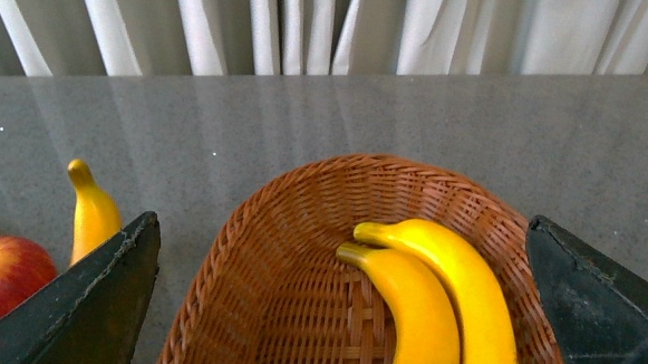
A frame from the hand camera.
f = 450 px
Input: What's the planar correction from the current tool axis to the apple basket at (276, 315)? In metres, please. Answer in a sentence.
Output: It's 0.031 metres left and 0.215 metres down in the gripper's frame.
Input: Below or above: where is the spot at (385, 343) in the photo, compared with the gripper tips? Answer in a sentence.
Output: In the photo, the spot at (385, 343) is below the gripper tips.
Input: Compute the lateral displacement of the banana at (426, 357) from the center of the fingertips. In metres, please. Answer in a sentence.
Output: Taken left-right from the claw, the banana at (426, 357) is located 0.062 metres right.
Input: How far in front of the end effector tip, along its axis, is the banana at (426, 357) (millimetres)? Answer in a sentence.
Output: In the pointing direction, the distance still to close between the jaws and the banana at (426, 357) is 80 millimetres.
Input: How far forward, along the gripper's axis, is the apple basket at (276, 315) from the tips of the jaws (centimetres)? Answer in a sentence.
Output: Projected onto the approach axis, the distance from the fingertips to the apple basket at (276, 315) comes to 14.0 centimetres.
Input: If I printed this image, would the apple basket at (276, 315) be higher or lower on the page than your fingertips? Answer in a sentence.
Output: In the image, the apple basket at (276, 315) appears lower than the fingertips.
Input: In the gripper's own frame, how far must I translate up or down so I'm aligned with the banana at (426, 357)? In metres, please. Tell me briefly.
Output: It's 0.174 metres down.
